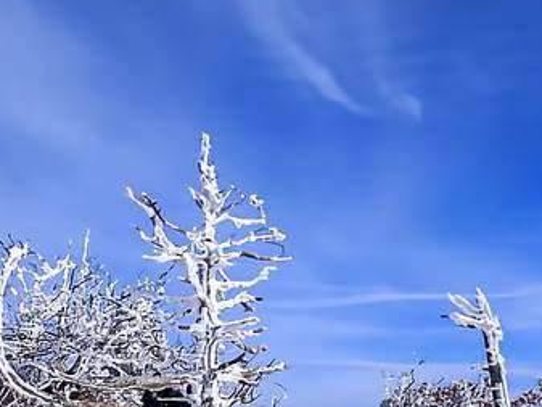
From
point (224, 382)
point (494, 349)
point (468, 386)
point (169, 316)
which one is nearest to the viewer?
point (494, 349)

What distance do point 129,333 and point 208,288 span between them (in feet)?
13.1

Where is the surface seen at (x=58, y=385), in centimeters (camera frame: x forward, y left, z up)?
(1415, 395, -343)

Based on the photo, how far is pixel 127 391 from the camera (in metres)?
13.4

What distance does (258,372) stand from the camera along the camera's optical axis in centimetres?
1233

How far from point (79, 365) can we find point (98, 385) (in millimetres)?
3071

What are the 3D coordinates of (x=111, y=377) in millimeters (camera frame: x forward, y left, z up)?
(14975, 3162, -3499)

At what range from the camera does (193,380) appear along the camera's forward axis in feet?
38.1

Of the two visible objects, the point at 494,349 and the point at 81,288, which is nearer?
the point at 494,349

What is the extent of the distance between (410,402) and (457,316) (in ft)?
20.3

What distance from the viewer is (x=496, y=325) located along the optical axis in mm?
7781

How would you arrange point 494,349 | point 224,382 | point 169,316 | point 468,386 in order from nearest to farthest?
point 494,349 → point 224,382 → point 169,316 → point 468,386

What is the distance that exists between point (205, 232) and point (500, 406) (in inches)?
241

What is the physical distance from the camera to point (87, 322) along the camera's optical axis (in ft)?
50.4

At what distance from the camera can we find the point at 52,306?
1543 centimetres

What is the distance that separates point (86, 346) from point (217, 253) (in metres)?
4.56

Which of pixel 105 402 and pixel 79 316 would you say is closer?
pixel 105 402

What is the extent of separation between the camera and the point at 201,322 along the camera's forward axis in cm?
1182

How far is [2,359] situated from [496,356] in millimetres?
7329

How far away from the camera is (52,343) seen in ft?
49.0

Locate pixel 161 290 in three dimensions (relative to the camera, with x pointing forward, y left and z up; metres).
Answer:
(15.69, 2.28, -1.85)

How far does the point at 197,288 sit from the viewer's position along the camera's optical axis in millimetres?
11827

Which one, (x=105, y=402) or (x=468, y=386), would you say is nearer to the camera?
(x=105, y=402)
